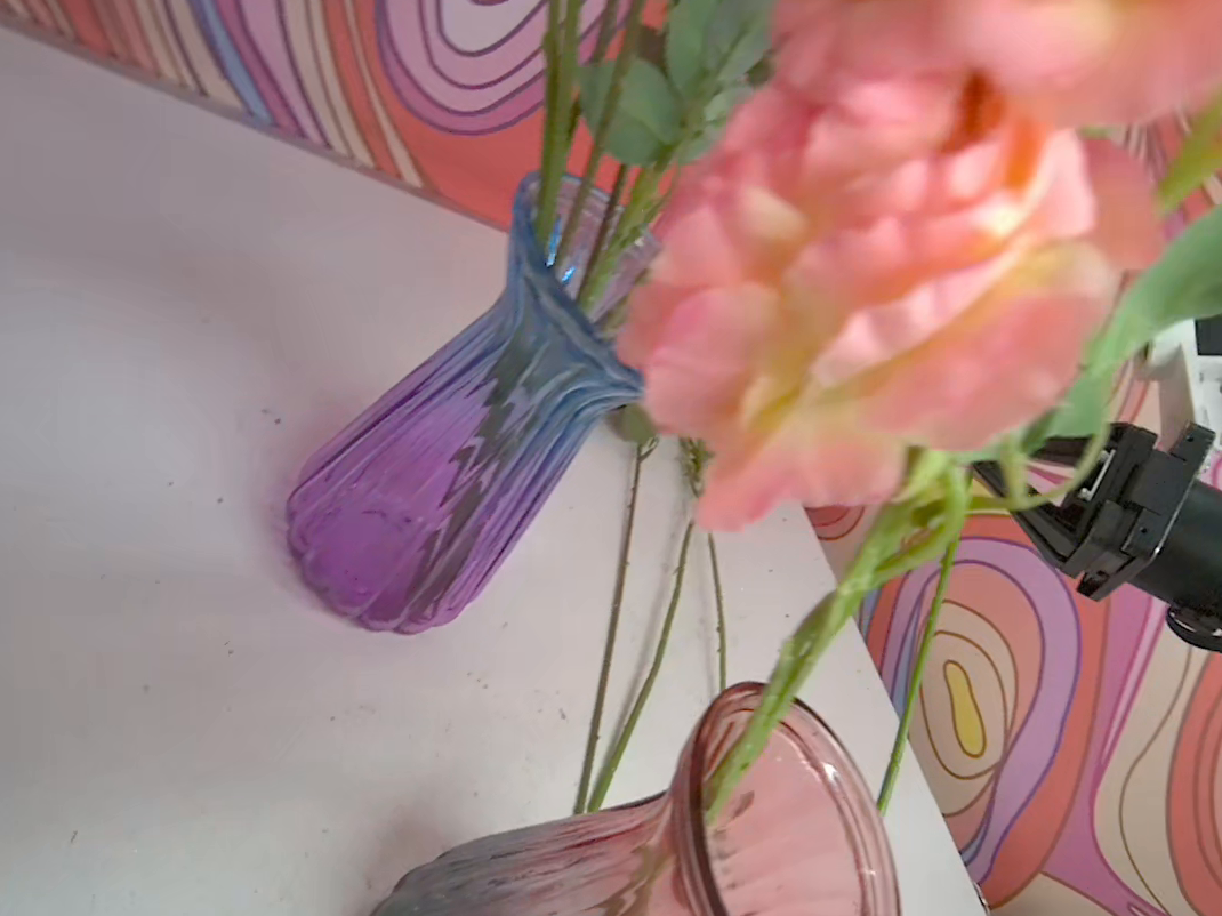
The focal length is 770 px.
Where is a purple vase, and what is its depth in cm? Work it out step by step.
Pixel: (415, 500)
Edges: (420, 365), (562, 474)
Apparent size = √((562 - 420)² + (474 - 365)²) = 179 px
Real size ≈ 7.6 cm
Distance from the camera = focal length × real size / apparent size = 770 × 7.6 / 179 = 32.7 cm
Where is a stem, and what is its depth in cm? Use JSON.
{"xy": [635, 709], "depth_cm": 50.9}
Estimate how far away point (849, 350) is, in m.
0.10
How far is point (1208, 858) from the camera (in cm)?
67.6
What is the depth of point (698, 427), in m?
0.11
